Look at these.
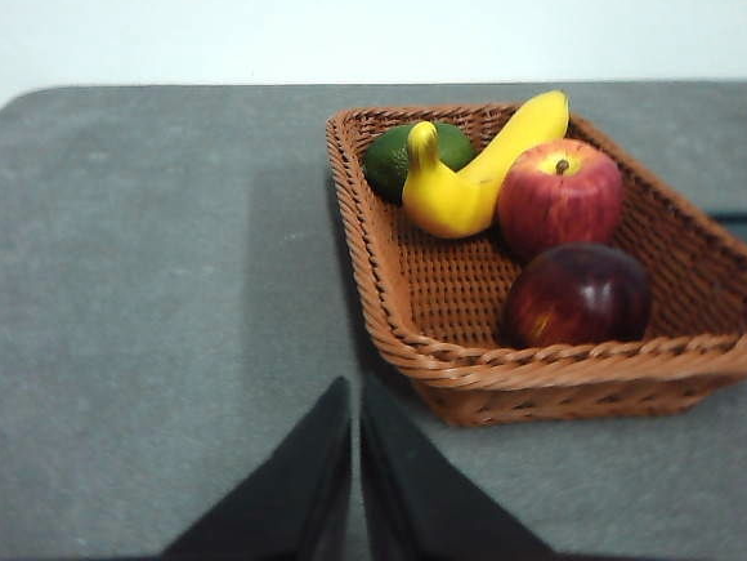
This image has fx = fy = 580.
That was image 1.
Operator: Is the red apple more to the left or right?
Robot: Right
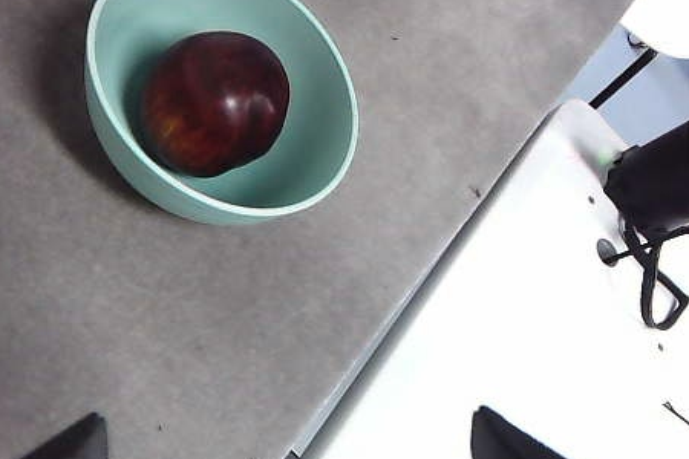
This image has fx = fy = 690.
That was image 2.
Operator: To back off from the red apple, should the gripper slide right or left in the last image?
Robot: Right
